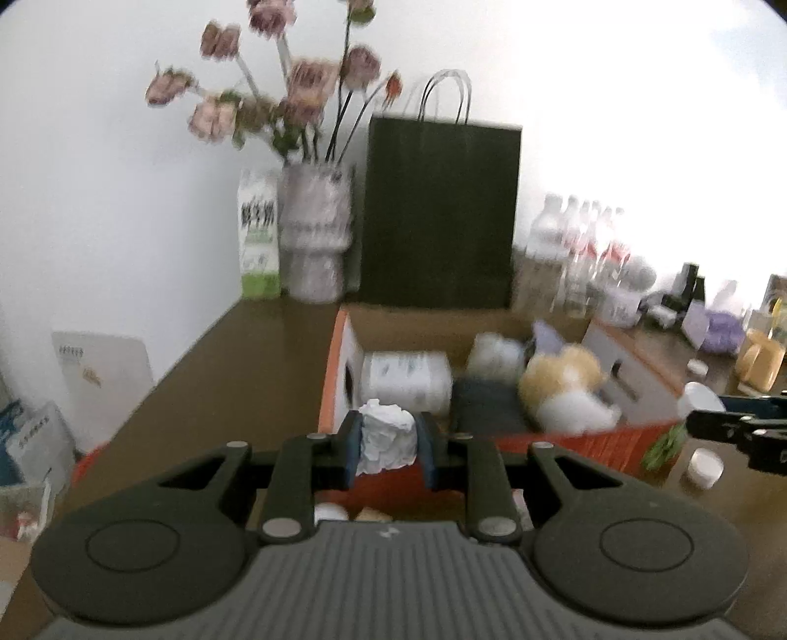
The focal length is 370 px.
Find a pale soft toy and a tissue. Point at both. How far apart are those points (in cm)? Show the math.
Pale soft toy: at (559, 385), depth ≈ 30.6 cm
Tissue: at (389, 436), depth ≈ 12.9 cm
Difference across the image ≈ 15.4 cm
Depth difference = 30.6 − 12.9 = 17.7 cm
Total distance = √(difference across the image² + depth difference²) = √(15.4² + 17.7²) = 23.5 cm
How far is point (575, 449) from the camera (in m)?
0.23
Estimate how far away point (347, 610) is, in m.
0.04
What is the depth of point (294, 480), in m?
0.07
